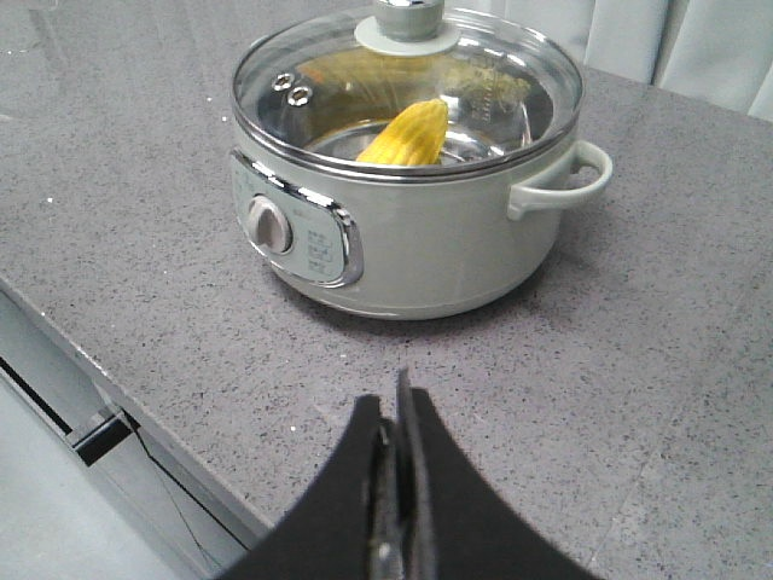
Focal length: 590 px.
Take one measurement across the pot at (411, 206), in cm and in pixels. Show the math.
Real size ≈ 23.2 cm
Opposite edges: (236, 208), (579, 110)
Apparent size = √((579 - 236)² + (208 - 110)²) = 357 px
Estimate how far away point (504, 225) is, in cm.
36.4
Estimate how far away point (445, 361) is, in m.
0.41
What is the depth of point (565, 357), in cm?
41.0
